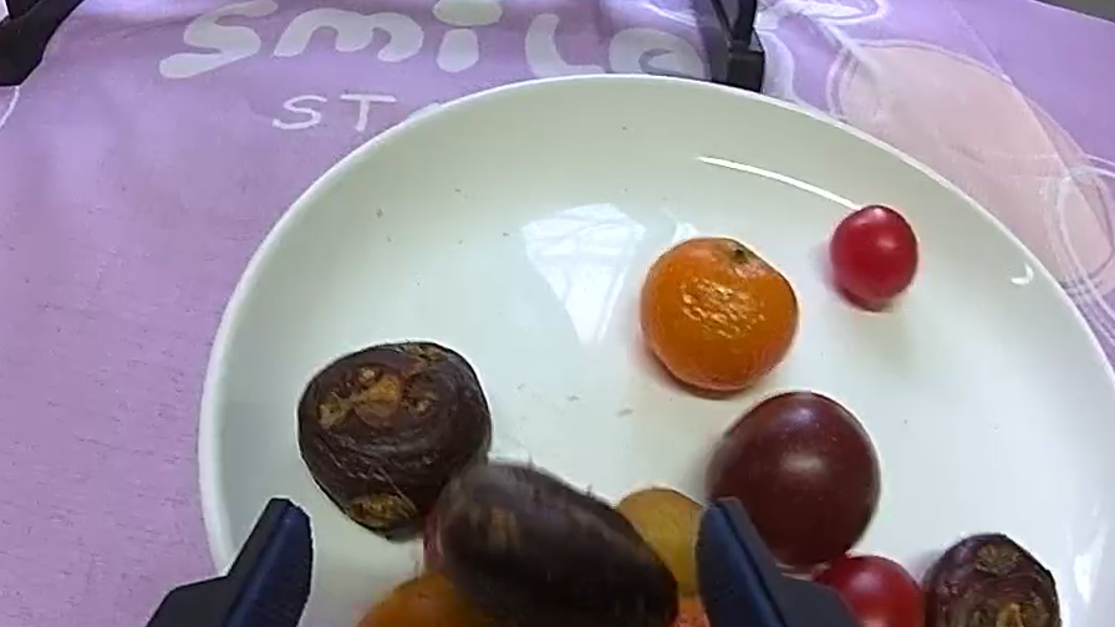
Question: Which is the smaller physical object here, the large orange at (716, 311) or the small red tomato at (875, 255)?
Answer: small red tomato

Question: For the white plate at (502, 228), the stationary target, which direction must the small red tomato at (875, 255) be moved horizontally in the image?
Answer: left

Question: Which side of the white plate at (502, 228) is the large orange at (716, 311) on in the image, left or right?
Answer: right

